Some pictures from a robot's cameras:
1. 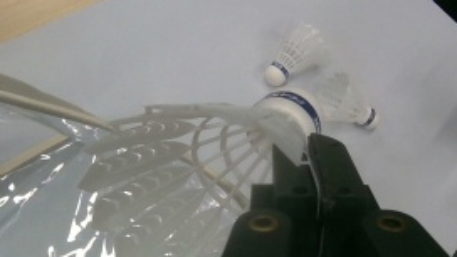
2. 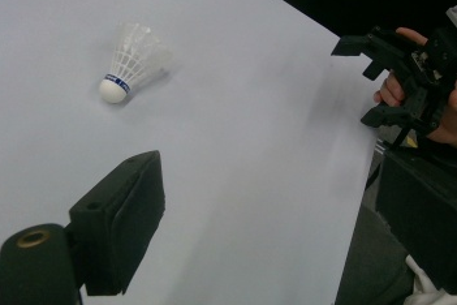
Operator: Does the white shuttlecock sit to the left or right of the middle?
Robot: Left
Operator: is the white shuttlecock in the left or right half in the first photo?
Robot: Right
